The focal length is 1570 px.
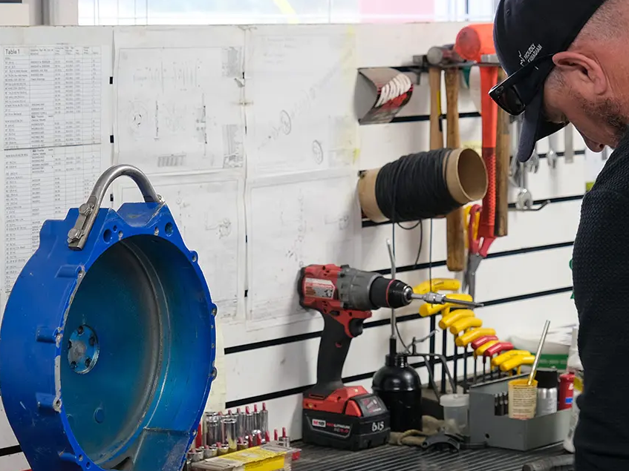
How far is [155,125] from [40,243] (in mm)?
526

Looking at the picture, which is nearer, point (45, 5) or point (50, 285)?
point (50, 285)

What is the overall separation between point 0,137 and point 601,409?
1.00 metres

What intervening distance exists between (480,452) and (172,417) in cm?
63

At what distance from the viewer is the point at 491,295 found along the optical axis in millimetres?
3143

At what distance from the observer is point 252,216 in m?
2.66

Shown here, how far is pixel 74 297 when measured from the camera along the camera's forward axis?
2.04m

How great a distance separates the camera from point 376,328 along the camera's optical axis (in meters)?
2.88

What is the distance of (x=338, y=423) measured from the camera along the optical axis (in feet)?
8.58

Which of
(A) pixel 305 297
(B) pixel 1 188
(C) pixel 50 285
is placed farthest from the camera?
(A) pixel 305 297

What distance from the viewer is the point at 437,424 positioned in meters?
2.70

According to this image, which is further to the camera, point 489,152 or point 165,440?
point 489,152

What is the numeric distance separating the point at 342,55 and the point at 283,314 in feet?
1.56

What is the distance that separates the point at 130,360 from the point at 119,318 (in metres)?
0.06

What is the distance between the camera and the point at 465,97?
9.93 feet

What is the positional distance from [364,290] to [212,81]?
43 cm

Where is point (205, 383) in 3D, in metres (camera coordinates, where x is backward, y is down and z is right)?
(-2.16, 0.20, -0.15)

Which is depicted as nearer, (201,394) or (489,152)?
(201,394)

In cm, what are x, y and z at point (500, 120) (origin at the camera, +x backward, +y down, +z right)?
(-297, -22, 35)

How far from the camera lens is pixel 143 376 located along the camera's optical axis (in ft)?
7.13

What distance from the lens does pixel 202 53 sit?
2569 mm

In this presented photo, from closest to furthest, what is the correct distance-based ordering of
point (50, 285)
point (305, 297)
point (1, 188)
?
point (50, 285) < point (1, 188) < point (305, 297)

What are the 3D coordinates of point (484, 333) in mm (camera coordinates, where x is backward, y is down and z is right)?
(-2808, 175, 305)
